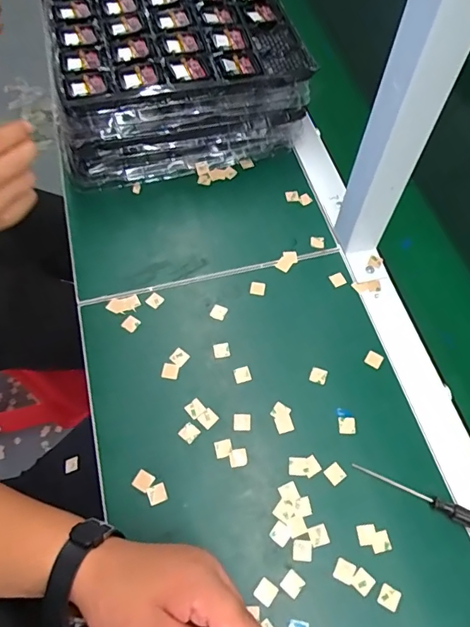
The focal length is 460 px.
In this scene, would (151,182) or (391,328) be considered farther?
(151,182)

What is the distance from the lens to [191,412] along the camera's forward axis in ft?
1.45

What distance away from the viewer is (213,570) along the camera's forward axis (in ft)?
1.03

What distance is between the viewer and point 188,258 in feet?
1.72

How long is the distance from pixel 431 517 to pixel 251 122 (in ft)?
1.52

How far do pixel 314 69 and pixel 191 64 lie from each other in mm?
142

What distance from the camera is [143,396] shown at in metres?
0.45

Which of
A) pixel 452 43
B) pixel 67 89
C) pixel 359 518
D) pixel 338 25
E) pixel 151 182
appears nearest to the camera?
pixel 452 43

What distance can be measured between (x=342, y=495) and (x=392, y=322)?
0.20 metres

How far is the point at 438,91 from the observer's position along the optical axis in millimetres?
353

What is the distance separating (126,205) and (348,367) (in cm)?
33.2

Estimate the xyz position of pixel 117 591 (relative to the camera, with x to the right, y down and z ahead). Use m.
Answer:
(-0.077, 0.185, 0.303)

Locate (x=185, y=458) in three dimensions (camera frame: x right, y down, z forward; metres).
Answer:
(-0.045, 0.134, 0.421)

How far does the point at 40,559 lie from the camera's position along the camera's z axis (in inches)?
13.69

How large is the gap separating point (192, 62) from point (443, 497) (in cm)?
52.0

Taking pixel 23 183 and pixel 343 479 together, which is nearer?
pixel 343 479

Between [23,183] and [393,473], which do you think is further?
[23,183]

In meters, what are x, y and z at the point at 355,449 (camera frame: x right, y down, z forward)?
(0.113, 0.128, 0.421)

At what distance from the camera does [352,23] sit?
1.31 metres

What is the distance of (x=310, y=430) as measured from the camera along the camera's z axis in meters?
0.43

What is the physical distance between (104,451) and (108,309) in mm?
151

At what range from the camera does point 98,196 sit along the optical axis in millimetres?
578

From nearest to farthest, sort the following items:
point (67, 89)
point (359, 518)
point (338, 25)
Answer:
point (359, 518)
point (67, 89)
point (338, 25)
